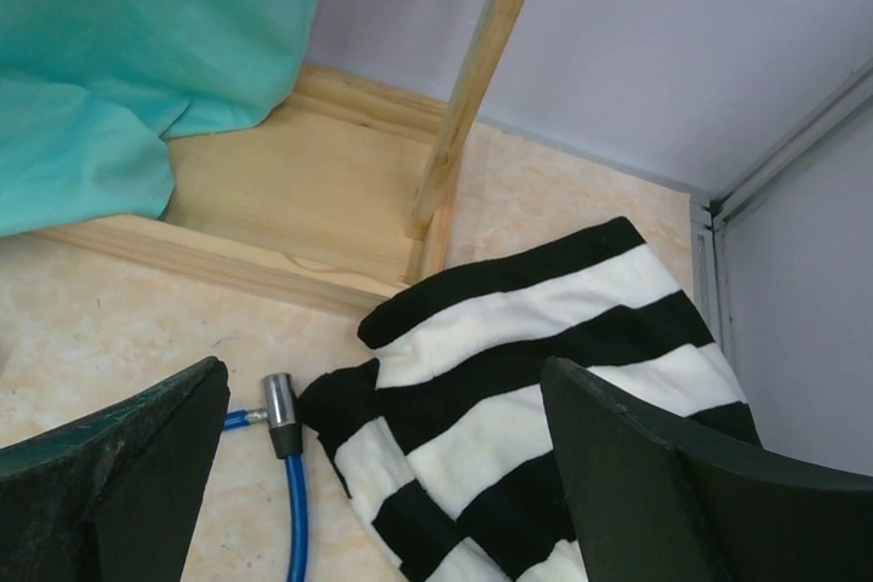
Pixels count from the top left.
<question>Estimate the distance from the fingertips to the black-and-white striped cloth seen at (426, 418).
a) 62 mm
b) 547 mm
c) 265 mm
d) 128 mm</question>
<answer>c</answer>
